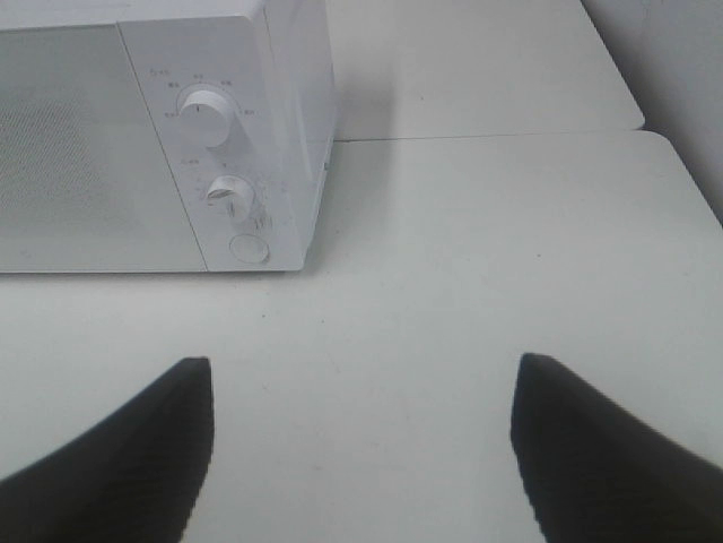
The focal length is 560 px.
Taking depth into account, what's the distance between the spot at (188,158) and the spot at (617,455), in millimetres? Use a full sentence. The vector from the spot at (188,158) to the spot at (617,455) has a length of 422 millimetres.
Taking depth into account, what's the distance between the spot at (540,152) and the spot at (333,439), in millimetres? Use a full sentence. The vector from the spot at (540,152) to the spot at (333,439) has a length of 420 millimetres.
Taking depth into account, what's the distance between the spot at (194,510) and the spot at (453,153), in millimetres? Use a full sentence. The vector from the spot at (194,510) to the spot at (453,153) has a length of 468 millimetres.
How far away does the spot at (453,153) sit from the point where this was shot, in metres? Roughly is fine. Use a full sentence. The camera sees the spot at (453,153) at a depth of 0.68 metres.
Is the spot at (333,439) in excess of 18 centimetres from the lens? Yes
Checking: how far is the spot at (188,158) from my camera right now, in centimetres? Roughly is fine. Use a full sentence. The spot at (188,158) lies at roughly 45 centimetres from the camera.
